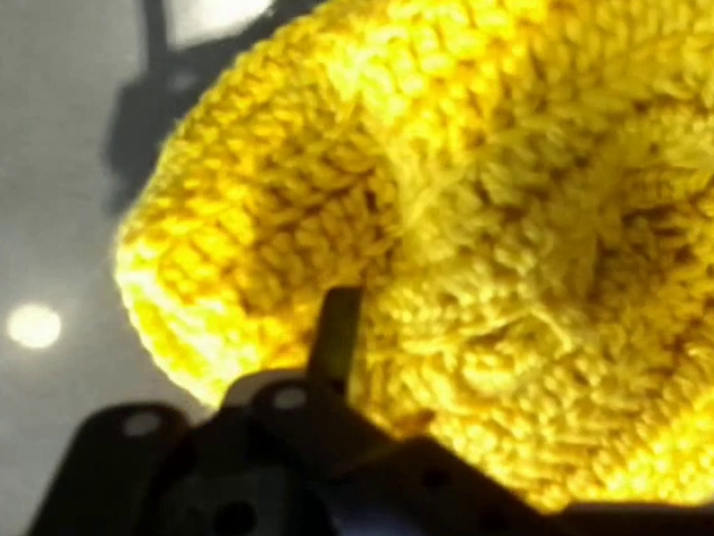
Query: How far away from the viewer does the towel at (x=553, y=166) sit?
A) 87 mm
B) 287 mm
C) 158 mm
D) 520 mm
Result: C
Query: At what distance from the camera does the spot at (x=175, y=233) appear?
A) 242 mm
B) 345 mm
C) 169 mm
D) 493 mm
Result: C
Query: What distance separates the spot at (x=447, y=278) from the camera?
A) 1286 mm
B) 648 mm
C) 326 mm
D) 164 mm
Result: D
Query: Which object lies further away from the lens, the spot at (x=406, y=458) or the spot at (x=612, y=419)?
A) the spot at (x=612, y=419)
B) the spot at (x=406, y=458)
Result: A
